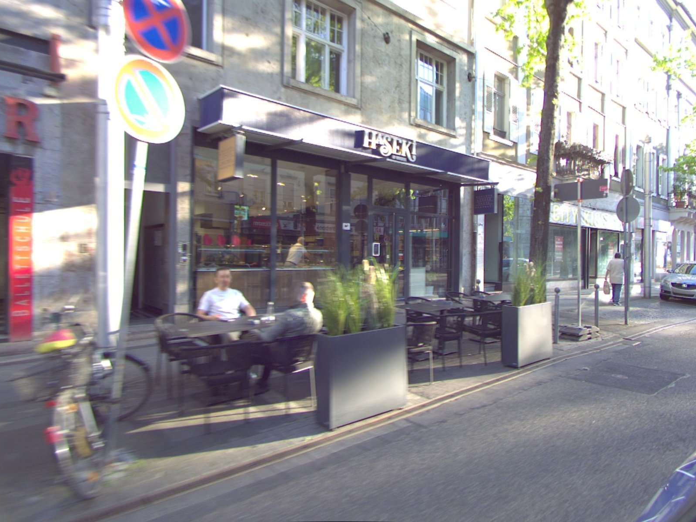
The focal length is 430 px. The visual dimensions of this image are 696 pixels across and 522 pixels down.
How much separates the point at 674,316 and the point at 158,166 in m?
13.2

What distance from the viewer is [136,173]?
753 cm

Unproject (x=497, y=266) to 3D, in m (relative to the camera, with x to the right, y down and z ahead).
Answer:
(5.82, 0.18, 16.89)

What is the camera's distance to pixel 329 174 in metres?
10.9

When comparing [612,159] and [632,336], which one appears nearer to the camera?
[632,336]

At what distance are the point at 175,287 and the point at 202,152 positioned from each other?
2.66 metres

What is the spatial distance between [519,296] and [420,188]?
8627 mm

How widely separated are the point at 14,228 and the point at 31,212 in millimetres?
325

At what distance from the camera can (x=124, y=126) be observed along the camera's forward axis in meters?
3.11

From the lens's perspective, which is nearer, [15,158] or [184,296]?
[15,158]

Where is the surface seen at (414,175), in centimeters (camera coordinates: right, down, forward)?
(189, -236, 1237)

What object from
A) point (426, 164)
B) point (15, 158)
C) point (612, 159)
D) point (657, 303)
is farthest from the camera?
point (612, 159)

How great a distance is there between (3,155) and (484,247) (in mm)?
12333

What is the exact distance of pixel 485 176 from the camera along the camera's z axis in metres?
12.5

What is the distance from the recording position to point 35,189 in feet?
21.4

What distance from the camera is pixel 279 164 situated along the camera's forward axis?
1057cm

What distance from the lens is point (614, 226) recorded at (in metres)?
20.7

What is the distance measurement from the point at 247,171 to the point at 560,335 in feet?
24.1

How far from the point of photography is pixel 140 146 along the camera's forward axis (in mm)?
7563

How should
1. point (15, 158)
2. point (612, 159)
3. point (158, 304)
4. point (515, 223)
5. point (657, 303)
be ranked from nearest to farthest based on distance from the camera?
point (15, 158), point (158, 304), point (657, 303), point (515, 223), point (612, 159)

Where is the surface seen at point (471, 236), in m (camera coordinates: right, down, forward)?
(3.93, -0.76, 13.82)

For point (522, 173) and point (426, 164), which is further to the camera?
point (522, 173)

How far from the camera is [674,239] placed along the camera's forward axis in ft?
92.7
